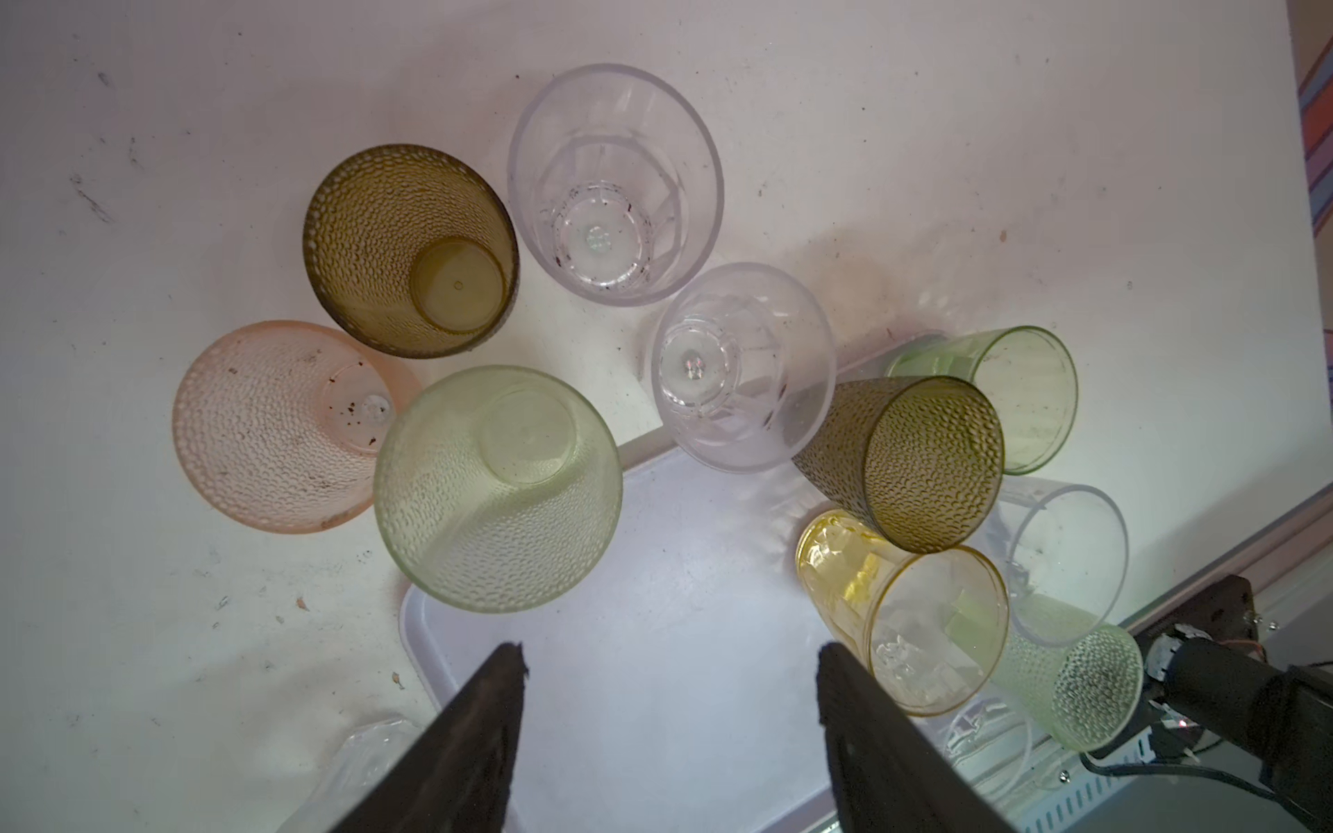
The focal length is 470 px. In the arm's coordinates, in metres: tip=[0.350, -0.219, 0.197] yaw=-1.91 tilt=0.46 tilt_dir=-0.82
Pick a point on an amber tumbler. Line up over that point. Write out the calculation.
Amber tumbler: pixel (895, 418)
Where the gripper would land: (594, 482)
Gap right in the picture ~ 0.124 m
Gap up in the picture ~ 0.040 m
Picture right, in the arm's axes = (cos(yaw), sin(yaw)) = (cos(-1.91), sin(-1.91)) = (-0.333, -0.943)
Picture up, in the arm's axes = (-sin(yaw), cos(yaw)) = (0.943, -0.333)
Move = gap right * picture right + gap up * picture up = 0.124 * (-0.333, -0.943) + 0.040 * (0.943, -0.333) = (-0.004, -0.130) m
Goal = tip + move = (0.350, -0.219) + (-0.004, -0.130) = (0.346, -0.349) m
Distance to move = sqrt((-0.004)**2 + (-0.130)**2) = 0.130 m
Lined up before moving (within 0.02 m)? 0.130 >= 0.02, so no
